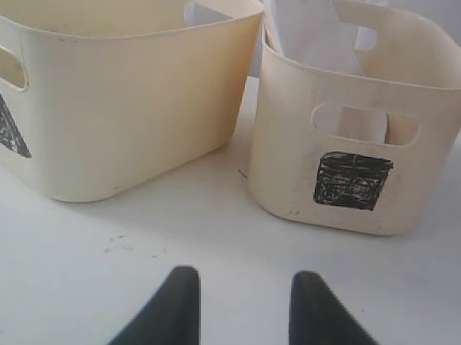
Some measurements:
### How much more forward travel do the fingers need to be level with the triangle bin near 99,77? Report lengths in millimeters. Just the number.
272

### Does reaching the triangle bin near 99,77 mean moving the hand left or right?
left

